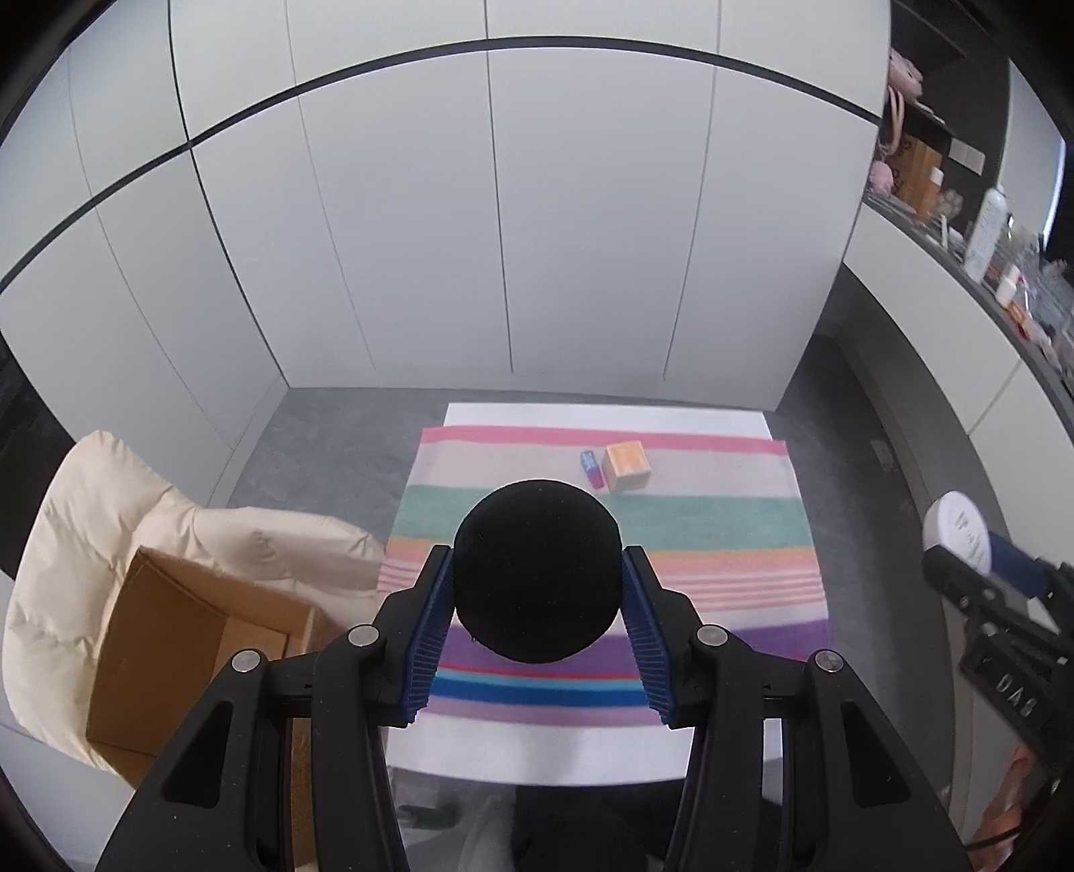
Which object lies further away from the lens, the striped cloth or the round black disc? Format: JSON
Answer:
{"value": "striped cloth"}
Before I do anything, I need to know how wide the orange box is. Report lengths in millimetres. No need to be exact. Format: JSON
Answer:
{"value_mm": 64}
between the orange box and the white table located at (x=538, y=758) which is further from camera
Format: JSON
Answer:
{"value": "orange box"}
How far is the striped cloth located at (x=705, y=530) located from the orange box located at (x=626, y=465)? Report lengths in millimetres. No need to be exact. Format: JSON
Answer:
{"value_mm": 143}
